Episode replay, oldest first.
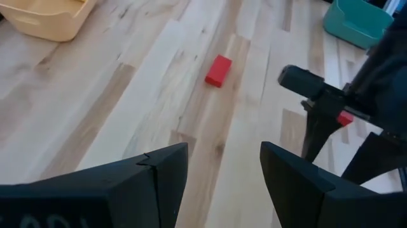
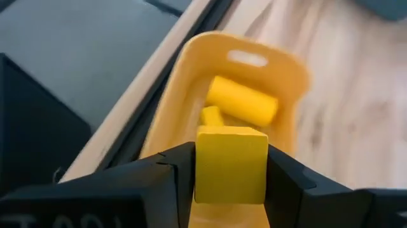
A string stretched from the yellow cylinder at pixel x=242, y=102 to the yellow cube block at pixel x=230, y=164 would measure 4 inches.
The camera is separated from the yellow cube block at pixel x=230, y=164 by 3 inches.
